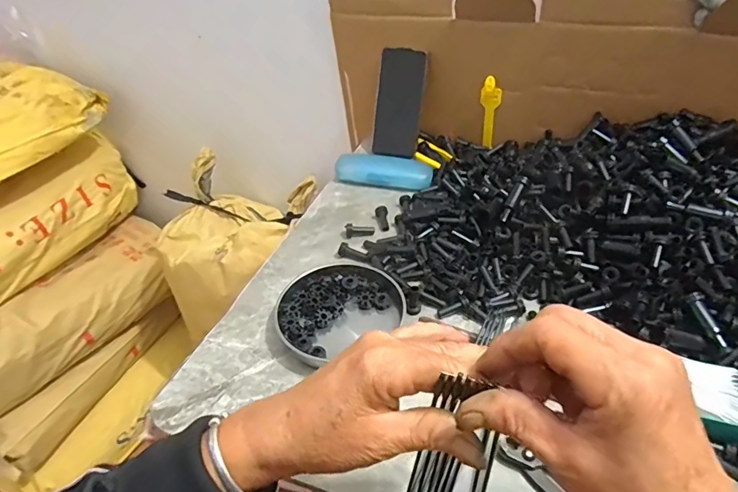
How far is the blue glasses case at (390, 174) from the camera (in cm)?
71.6
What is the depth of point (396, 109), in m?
0.76
